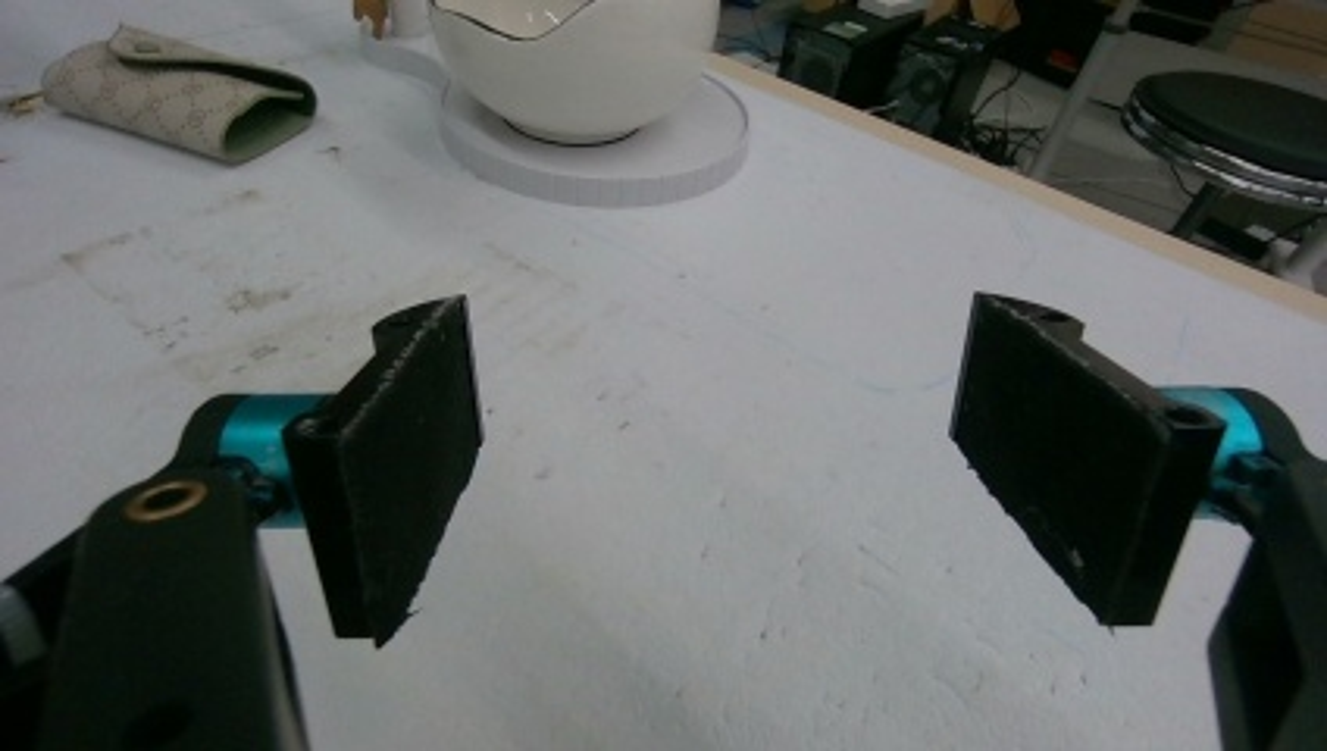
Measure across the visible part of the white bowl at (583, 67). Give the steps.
Real size ≈ 11.6 cm
Opposite edges: (449, 71), (702, 71)
Size in the image = 702 - 449 = 253 px
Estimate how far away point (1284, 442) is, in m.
0.079
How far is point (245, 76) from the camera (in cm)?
32.2
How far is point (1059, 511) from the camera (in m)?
0.088
